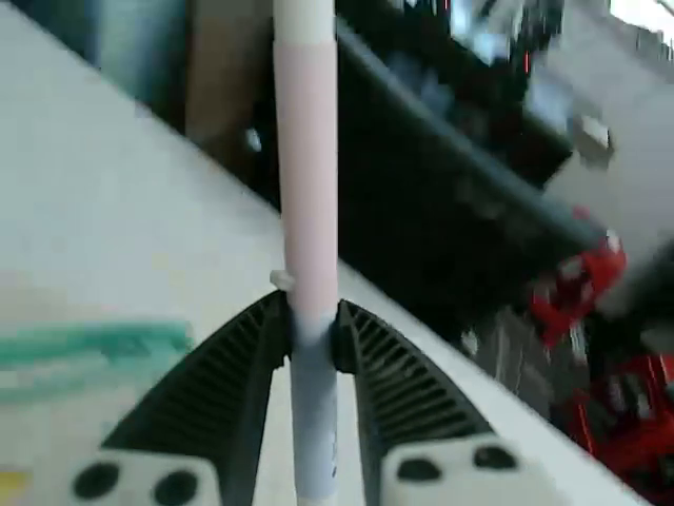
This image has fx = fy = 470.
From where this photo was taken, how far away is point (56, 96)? Maybe 50.4 cm.
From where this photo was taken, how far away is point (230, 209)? Its depth is about 52.1 cm.
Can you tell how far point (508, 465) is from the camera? 7.3 cm.
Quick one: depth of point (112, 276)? 40.8 cm or so.
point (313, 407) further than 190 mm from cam No.
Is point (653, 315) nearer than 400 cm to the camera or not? Yes.
